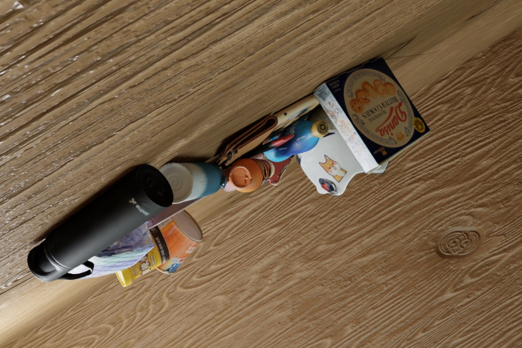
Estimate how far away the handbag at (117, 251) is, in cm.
100.2
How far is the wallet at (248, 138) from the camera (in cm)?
98.2
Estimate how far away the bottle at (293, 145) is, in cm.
109.6
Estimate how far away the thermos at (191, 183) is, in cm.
91.7
